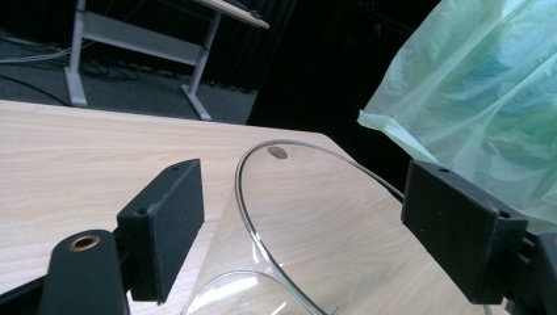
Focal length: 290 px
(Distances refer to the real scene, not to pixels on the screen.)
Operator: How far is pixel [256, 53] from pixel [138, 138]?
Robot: 7.9 feet.
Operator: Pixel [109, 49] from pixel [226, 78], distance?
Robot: 3.1 feet.
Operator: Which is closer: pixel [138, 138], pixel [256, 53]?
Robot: Pixel [138, 138].
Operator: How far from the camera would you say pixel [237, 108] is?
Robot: 8.1 feet.
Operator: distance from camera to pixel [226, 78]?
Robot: 8.7 feet.
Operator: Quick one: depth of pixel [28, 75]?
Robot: 4.9 feet.
